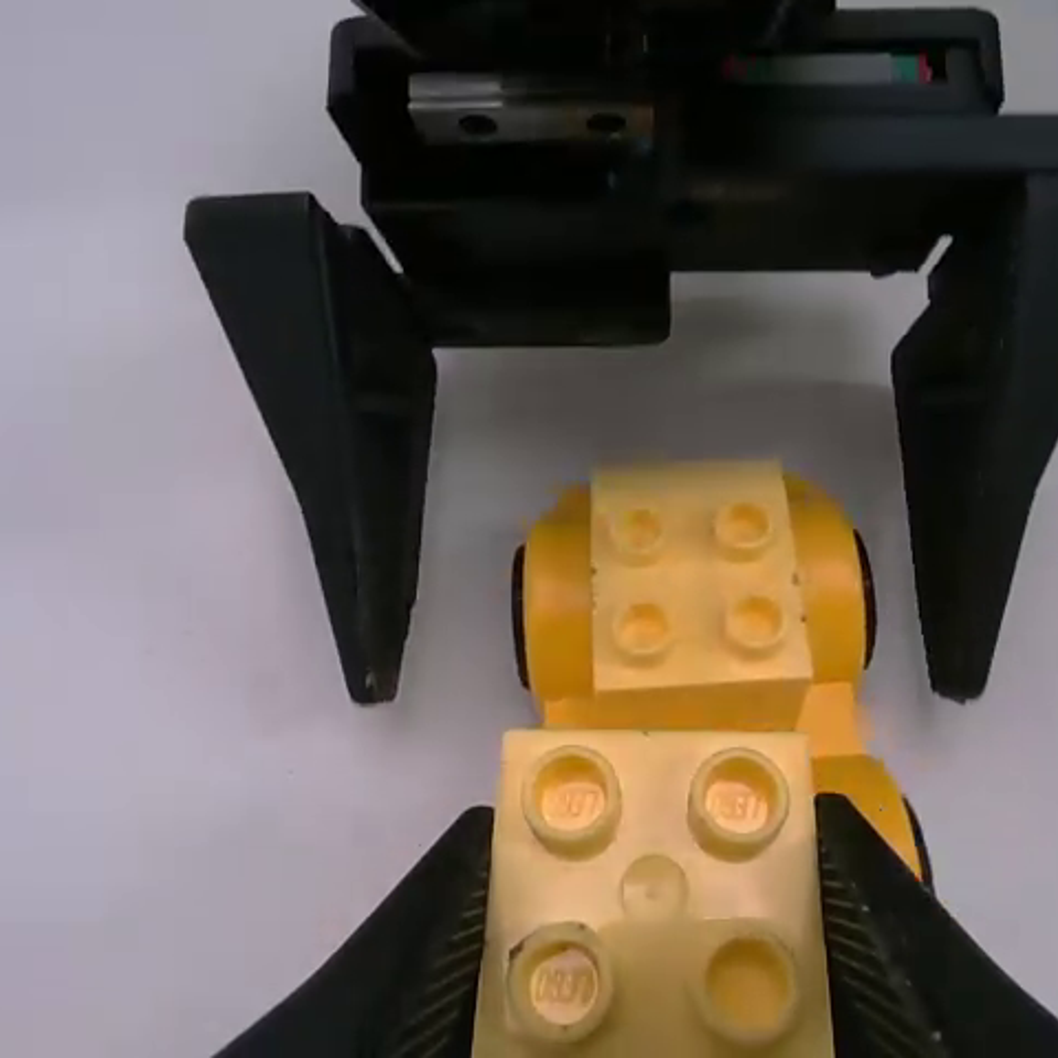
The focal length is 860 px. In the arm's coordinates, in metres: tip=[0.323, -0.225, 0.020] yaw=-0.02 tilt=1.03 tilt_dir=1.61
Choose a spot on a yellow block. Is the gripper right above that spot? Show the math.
Yellow block: pixel (702, 576)
Where the gripper would land: (656, 849)
Gap right in the image: about 0.005 m
Gap up in the image: about 0.043 m
Image right, in the arm's axes = (cos(yaw), sin(yaw)) = (cos(-0.02), sin(-0.02)) = (1.000, -0.020)
Image up, in the arm's axes = (-sin(yaw), cos(yaw)) = (0.020, 1.000)
Move = gap right * image right + gap up * image up = 0.005 * (1.000, -0.020) + 0.043 * (0.020, 1.000) = (0.006, 0.043) m
Target = tip + move = (0.323, -0.225) + (0.006, 0.043) = (0.329, -0.182) m
Length of the move = sqrt(0.006^2 + 0.043^2) = 0.043 m
Lined up (within 0.02 m)? 0.043 >= 0.02, so no
